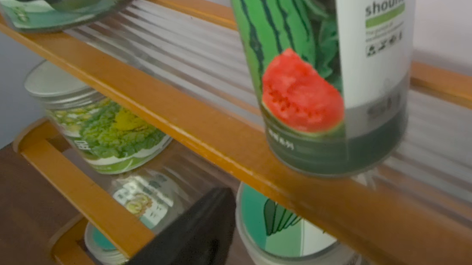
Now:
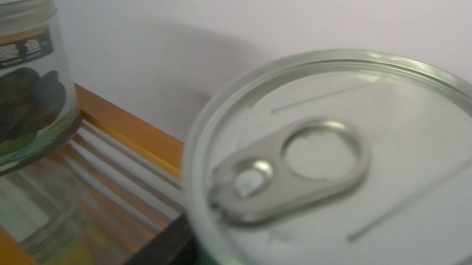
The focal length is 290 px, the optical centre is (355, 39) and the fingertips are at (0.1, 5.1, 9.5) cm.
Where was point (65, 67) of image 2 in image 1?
out of view
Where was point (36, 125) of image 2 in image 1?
out of view
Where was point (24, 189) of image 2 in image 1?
[108, 36]
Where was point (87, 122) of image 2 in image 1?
out of view
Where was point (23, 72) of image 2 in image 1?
out of view
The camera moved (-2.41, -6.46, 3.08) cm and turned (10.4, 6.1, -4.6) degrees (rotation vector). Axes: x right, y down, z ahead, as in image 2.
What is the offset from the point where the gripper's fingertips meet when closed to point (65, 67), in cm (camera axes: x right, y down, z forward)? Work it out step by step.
Match in image 1: out of view, so can't triangulate
Depth by eye ≈ 19.6 cm
Right of the camera ≈ -19.8 cm
Down from the camera ≈ 1.8 cm
From the fingertips = (right, down, depth) − fingertips = (-19.8, 1.8, 19.6) − (0.1, 5.1, 9.5) = (-19.9, -3.3, 10.1) cm
Between the fingers? no
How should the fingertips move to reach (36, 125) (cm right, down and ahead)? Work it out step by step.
Match in image 1: out of view, so can't triangulate
Depth by eye ≈ 17.8 cm
Right of the camera ≈ -19.7 cm
Down from the camera ≈ 4.9 cm
From the fingertips = (right, down, depth) − fingertips = (-19.7, 4.9, 17.8) − (0.1, 5.1, 9.5) = (-19.8, -0.2, 8.3) cm
Between the fingers? no
